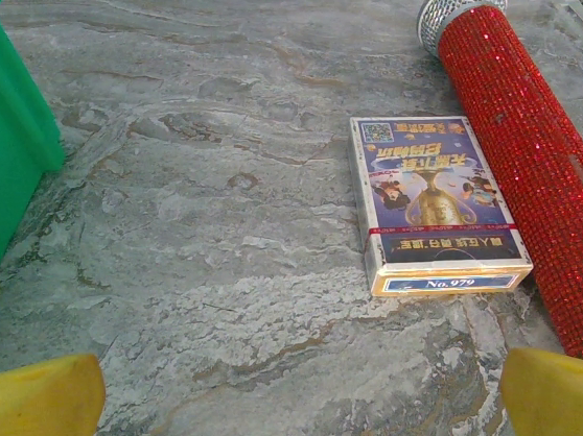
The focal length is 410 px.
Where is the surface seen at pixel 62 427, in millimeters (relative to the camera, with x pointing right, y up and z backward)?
(-45, -41, -80)

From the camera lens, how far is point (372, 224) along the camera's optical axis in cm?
16.3

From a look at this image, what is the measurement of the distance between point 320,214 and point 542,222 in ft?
0.30

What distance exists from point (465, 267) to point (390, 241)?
0.096 feet

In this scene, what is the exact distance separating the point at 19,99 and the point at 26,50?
13.8 cm

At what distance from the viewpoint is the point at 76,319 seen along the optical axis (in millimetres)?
159

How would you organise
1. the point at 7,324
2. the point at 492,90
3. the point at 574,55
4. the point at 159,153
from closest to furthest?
the point at 7,324, the point at 492,90, the point at 159,153, the point at 574,55

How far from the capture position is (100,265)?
0.17 metres

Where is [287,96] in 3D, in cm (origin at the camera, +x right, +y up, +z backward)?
(-0.2, 7.2, -24.2)

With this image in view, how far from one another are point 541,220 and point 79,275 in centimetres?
18.6

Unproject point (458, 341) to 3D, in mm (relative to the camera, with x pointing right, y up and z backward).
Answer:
(63, -47, -152)

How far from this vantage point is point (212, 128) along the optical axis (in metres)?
0.23

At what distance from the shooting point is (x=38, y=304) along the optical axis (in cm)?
16.4

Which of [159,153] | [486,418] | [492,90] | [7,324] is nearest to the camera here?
[486,418]

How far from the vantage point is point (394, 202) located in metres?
0.17

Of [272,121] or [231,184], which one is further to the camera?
[272,121]

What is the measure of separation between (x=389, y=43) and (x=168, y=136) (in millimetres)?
162

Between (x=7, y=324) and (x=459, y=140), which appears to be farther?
(x=459, y=140)

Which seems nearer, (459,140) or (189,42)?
(459,140)

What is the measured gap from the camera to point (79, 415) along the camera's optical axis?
0.09m

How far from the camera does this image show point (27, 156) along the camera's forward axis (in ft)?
0.61

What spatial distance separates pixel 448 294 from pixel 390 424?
5.7 centimetres

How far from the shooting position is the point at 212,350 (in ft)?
0.50
